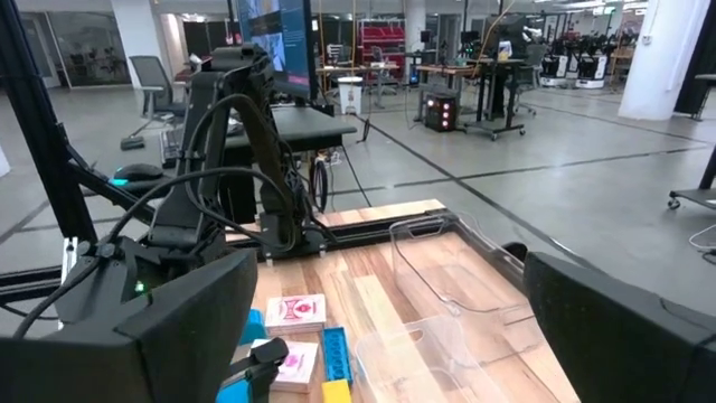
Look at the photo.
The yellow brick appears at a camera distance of 43.3 cm.
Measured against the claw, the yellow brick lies left.
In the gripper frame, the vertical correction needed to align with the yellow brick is 30.1 cm down.
